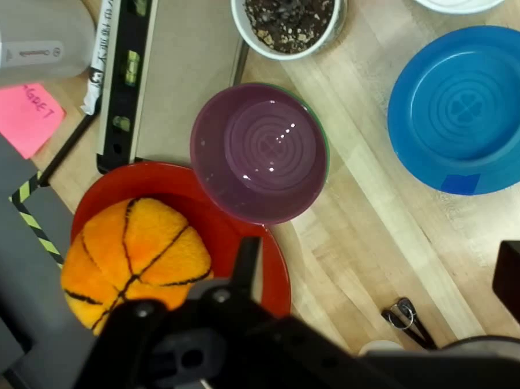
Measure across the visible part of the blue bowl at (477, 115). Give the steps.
True size ~ 12.1 cm
Edges: (478, 26), (478, 194)
Size in pixels = 194 - 26 = 168 px
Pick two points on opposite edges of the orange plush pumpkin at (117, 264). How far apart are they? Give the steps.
True size ~ 13.0 cm
Edges: (62, 283), (200, 237)
Size in pixels = sqrt((200 - 62)**2 + (283 - 237)**2) = 145 px
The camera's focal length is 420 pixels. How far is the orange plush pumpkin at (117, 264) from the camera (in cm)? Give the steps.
Depth = focal length * true size / size in pixels = 420 * 13.0 / 145 = 37.7 cm
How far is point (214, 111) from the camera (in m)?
0.36
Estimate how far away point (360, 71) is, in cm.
35.6
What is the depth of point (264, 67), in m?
0.38
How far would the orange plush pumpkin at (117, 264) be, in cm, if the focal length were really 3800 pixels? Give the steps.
Depth = focal length * true size / size in pixels = 3800 * 13.0 / 145 = 340.7 cm
